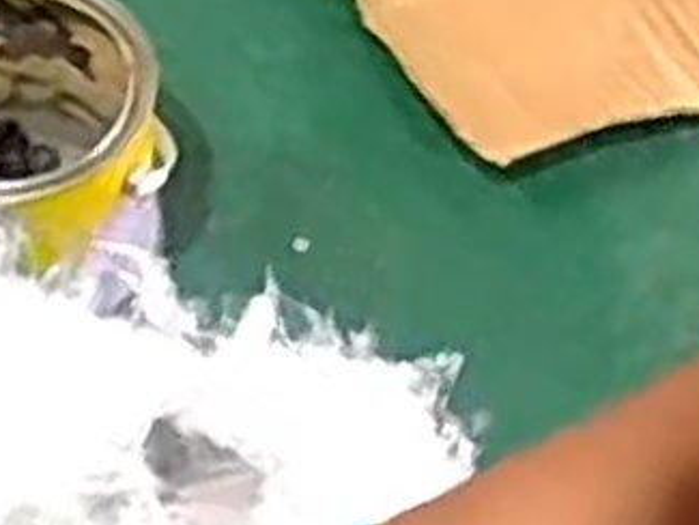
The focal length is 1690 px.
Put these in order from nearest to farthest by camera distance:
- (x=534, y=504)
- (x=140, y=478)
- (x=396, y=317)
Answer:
(x=534, y=504), (x=140, y=478), (x=396, y=317)

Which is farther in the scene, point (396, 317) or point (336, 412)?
point (396, 317)

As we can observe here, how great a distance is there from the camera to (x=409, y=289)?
1.02 metres

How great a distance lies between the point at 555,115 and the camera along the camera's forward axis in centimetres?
105.6

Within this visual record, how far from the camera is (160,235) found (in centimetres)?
97.9

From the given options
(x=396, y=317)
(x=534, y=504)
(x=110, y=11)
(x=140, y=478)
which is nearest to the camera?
(x=534, y=504)

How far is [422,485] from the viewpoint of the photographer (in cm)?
59.1

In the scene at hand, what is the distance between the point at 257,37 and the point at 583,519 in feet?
2.26

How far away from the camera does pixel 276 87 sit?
1071 mm

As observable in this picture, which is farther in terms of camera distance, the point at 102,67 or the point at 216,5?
the point at 216,5

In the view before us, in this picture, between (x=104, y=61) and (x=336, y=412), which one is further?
(x=104, y=61)

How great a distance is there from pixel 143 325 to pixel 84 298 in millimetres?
24

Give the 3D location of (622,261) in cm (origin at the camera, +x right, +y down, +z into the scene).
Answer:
(16.5, -0.1, 101.4)

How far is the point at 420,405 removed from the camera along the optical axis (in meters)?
0.60

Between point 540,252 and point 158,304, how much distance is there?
1.417 feet

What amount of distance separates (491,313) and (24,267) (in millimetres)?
444

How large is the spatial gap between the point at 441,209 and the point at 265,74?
152 mm

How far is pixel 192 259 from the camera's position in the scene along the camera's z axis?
3.221ft

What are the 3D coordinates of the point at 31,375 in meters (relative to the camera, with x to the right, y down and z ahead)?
(-0.112, 0.040, 0.600)

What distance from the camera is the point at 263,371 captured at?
61.4 cm

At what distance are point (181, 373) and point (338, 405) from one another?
0.189ft

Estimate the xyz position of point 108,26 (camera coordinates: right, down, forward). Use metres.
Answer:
(-0.131, -0.128, 0.926)

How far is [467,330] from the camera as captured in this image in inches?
40.19
